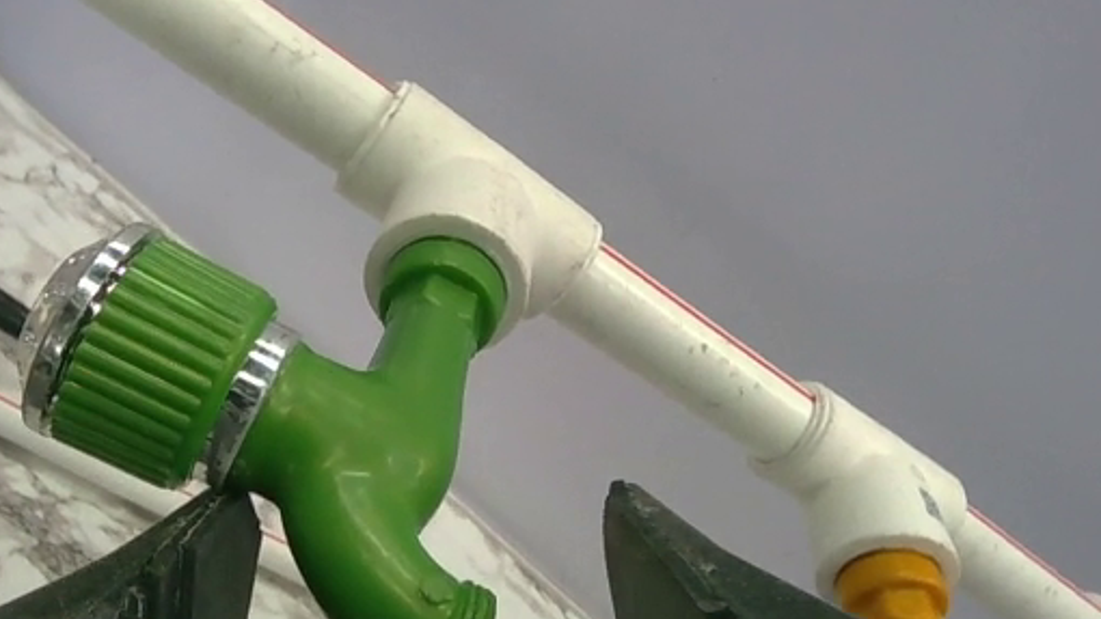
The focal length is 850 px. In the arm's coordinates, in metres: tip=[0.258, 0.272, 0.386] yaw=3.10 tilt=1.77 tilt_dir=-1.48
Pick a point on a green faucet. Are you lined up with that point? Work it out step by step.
Green faucet: at (162, 367)
Spot straight below the gripper: (427, 505)
Gap right in the image ≈ -0.050 m
Gap up in the image ≈ -0.006 m, after correcting for the viewing angle (in raw pixels, the point is above the landing spot)
Image right, in the arm's axes = (cos(yaw), sin(yaw)) = (cos(3.10), sin(3.10)) = (-0.999, 0.042)
Image up, in the arm's axes = (-sin(yaw), cos(yaw)) = (-0.042, -0.999)
Move = gap right · image right + gap up · image up = -0.050 · (-0.999, 0.042) + (-0.006) · (-0.042, -0.999) = (0.050, 0.004) m
Goal = tip + move = (0.258, 0.272) + (0.050, 0.004) = (0.308, 0.276) m
Distance to move = √(0.050² + 0.004²) = 0.050 m
Lined up (within 0.02 m)? 0.050 ≥ 0.02, so no
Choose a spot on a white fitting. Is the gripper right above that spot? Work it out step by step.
White fitting: at (873, 494)
Spot straight below the gripper: (427, 505)
Gap right in the image ≈ 0.132 m
Gap up in the image ≈ 0.065 m
Image right, in the arm's axes = (cos(yaw), sin(yaw)) = (cos(3.10), sin(3.10)) = (-0.999, 0.042)
Image up, in the arm's axes = (-sin(yaw), cos(yaw)) = (-0.042, -0.999)
Move = gap right · image right + gap up · image up = 0.132 · (-0.999, 0.042) + 0.065 · (-0.042, -0.999) = (-0.135, -0.059) m
Goal = tip + move = (0.258, 0.272) + (-0.135, -0.059) = (0.123, 0.213) m
Distance to move = √((-0.135)² + (-0.059)²) = 0.147 m
Lined up (within 0.02 m)? 0.147 ≥ 0.02, so no
